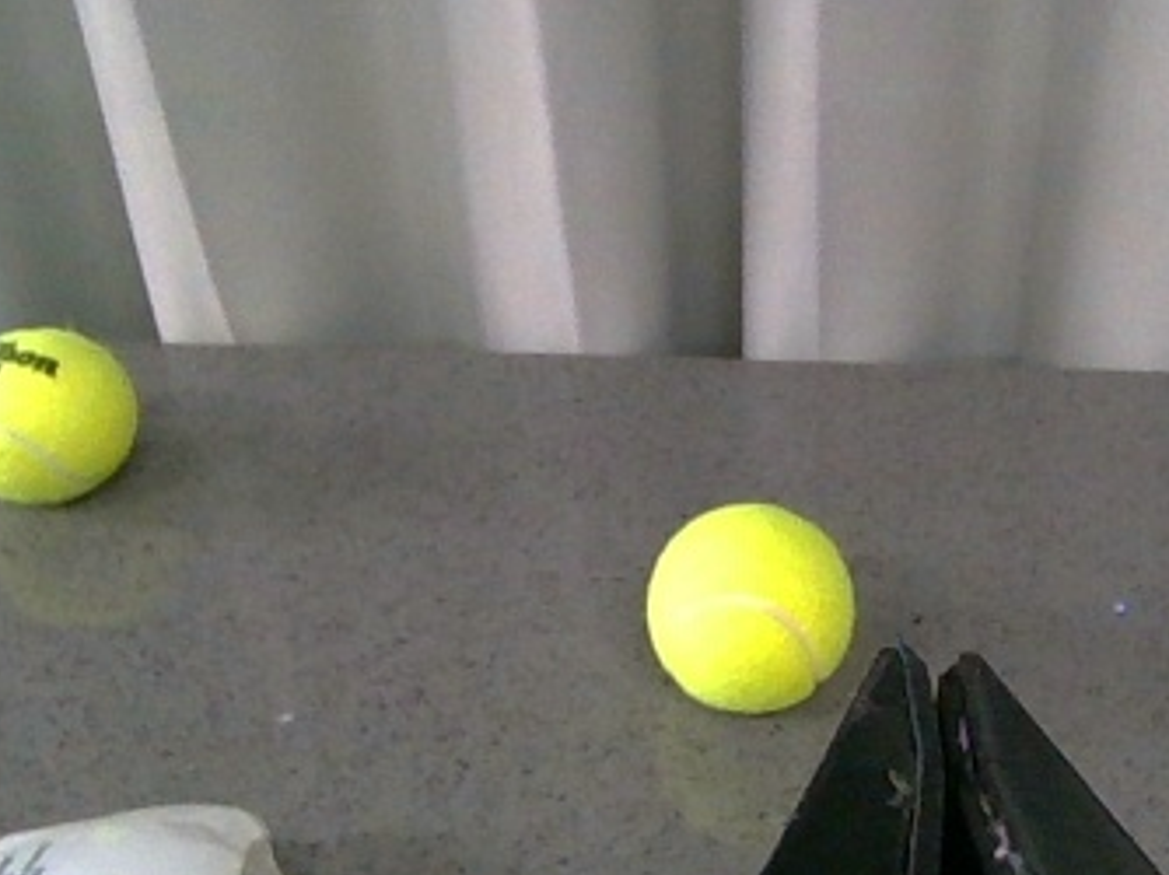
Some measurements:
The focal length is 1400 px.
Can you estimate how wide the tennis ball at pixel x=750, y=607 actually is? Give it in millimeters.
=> ~65 millimeters.
